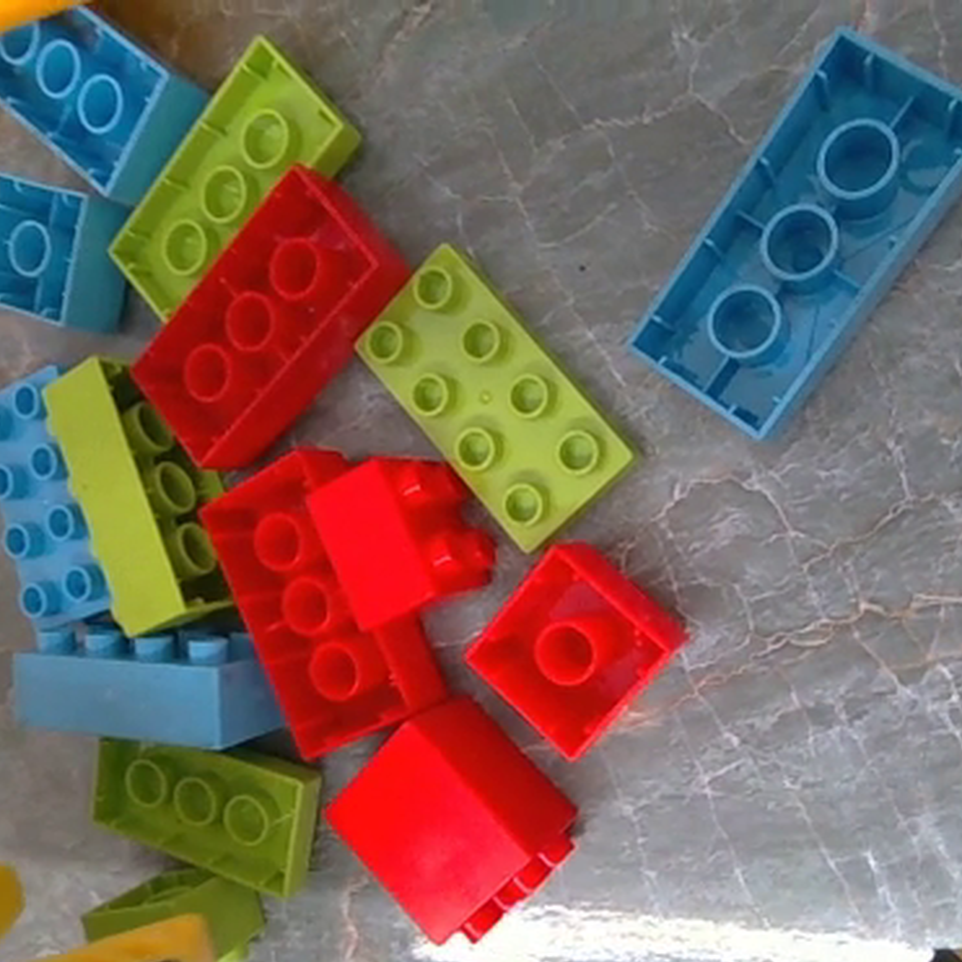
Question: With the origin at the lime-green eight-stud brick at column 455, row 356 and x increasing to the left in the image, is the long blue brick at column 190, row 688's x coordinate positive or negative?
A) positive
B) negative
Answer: A

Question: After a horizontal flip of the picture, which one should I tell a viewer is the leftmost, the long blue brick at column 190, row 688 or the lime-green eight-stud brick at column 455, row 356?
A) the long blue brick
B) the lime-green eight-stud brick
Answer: B

